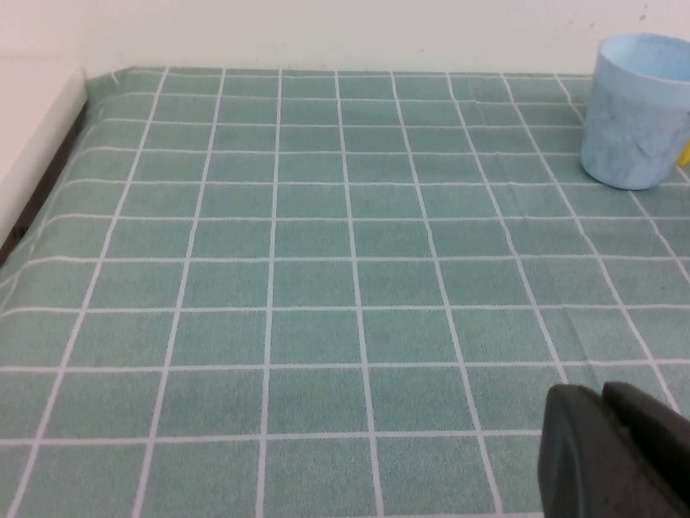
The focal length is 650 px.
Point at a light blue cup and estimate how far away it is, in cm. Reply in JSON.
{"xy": [636, 139], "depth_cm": 42.9}
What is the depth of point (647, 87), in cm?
40.2
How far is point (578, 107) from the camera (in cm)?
55.4
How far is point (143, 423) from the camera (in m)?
0.293
